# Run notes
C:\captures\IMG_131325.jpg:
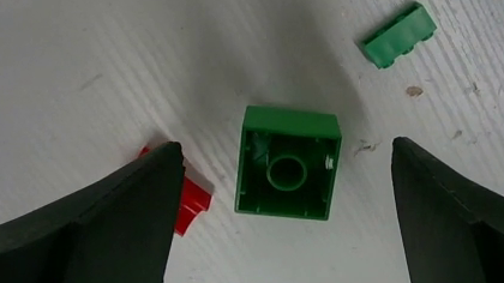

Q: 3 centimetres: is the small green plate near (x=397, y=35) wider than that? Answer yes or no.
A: No.
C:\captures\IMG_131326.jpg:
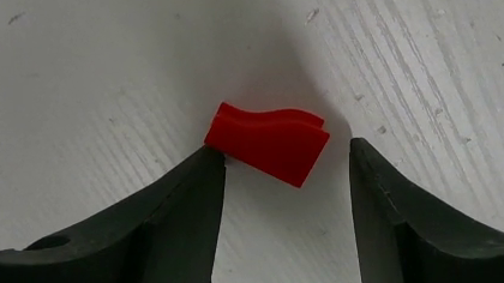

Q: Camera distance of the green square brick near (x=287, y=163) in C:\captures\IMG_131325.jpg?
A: The camera is 16.2 centimetres from the green square brick near (x=287, y=163) in C:\captures\IMG_131325.jpg.
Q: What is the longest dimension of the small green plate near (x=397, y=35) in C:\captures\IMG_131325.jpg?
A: It's about 2.5 centimetres long.
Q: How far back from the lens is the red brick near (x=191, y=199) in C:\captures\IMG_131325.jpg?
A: The red brick near (x=191, y=199) in C:\captures\IMG_131325.jpg sits about 17.4 centimetres away.
